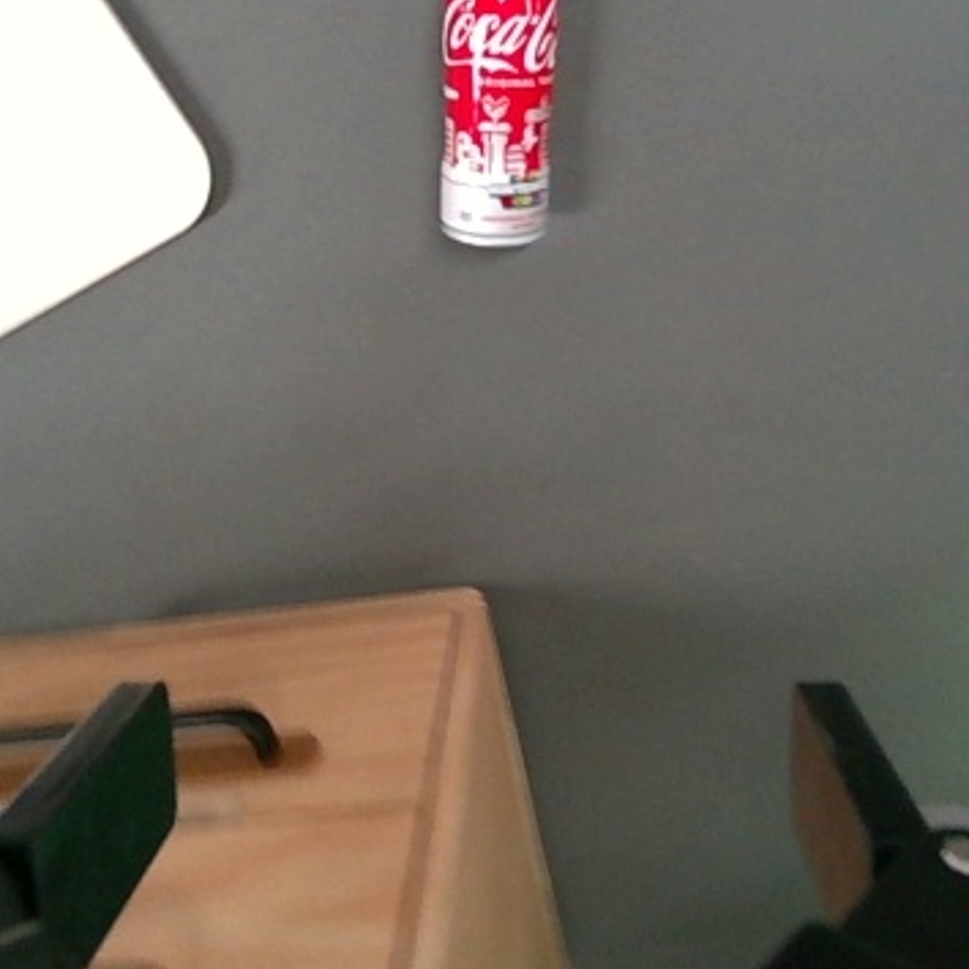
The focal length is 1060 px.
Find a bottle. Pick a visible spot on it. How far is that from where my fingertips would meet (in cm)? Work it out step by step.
Where the fingertips would meet: at (470, 704), depth ≈ 15.5 cm
Bottle: at (503, 20), depth ≈ 45.8 cm
Ahead = object depth - fingertip depth = 45.8 - 15.5 = 30.3 cm
Right of the fingertips ≈ -0.5 cm
Down from the fingertips ≈ -19.4 cm
Total distance = sqrt(ahead^2 + right^2 + down^2) = sqrt(30.3^2 + (-0.5)^2 + (-19.4)^2) = 36.0 cm
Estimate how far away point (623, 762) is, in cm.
69.6
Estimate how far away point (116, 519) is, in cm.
62.3
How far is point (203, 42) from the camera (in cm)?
51.4
